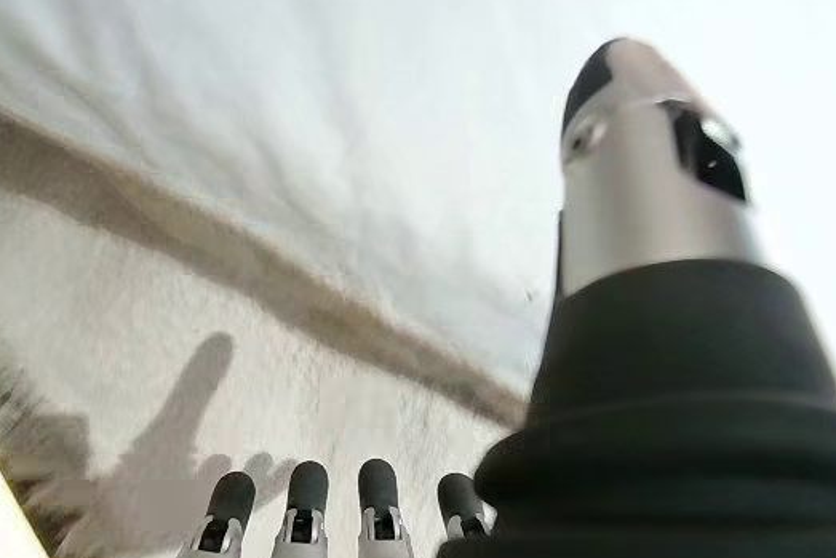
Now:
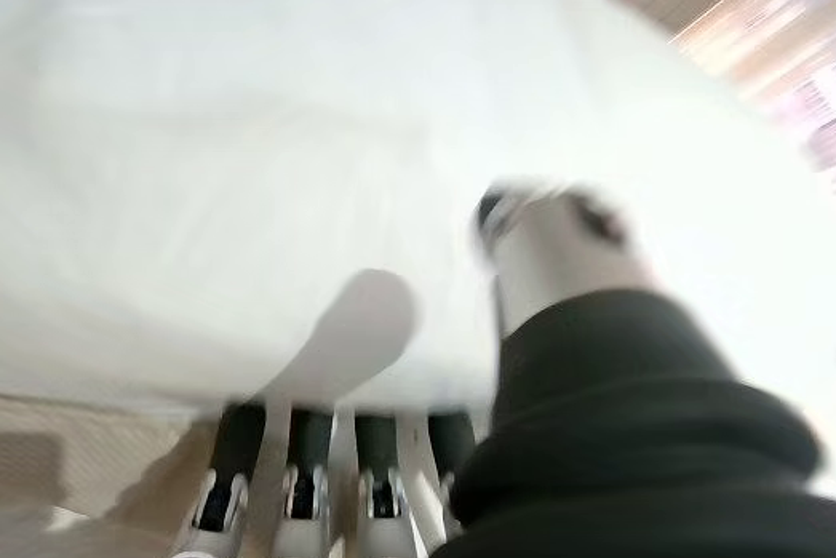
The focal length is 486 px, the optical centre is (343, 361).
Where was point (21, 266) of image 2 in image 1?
[283, 57]
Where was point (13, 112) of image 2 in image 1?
out of view
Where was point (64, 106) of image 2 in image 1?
out of view
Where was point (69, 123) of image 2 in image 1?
out of view
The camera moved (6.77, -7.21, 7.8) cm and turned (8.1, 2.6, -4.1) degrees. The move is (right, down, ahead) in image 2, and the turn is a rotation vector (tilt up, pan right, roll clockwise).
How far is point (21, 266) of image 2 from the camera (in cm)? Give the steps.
Same point in image 1: (283, 57)
Lens distortion: small
Without the rotation = (283, 57) rotated by (-8.1, -2.6, 4.1) degrees = (284, 140)
Parallax in x = 284 − 21 = 263 px
Pixels from centre = 284 − 343 = -59 px
Depth = (focal length × move right − pixels from centre × move ahead) / parallax = (486 × 6.77 − (-59) × 7.8) / 263 = (3290.22 − (-460.2)) / 263 = 3750.42 / 263 = 14.3 cm
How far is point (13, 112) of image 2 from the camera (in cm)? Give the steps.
Same point in image 1: out of view, so can't triangulate
Estimated depth ≈ 14.6 cm
